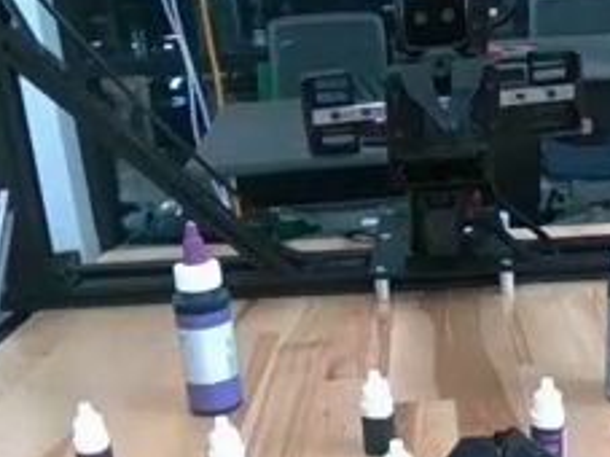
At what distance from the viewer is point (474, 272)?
2.434 feet

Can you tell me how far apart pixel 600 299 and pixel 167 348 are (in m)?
0.336

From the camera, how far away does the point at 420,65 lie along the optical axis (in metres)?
0.558

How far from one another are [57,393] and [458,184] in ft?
1.160

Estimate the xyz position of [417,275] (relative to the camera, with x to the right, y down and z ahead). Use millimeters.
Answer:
(100, 41, 748)

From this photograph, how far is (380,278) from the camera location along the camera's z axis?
751 millimetres

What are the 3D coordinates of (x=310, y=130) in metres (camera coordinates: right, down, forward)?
(0.006, -0.065, 0.602)

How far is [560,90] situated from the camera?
56.7 cm

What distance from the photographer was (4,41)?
30.97 inches

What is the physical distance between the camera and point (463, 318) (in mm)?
656

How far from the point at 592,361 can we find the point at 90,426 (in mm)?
316

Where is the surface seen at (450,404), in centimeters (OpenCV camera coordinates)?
(8.9, 10.7, 51.7)

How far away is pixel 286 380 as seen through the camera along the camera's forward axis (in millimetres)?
578

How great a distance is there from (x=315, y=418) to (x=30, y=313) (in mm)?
372

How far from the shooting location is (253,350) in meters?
0.629

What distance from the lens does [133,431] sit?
529 millimetres
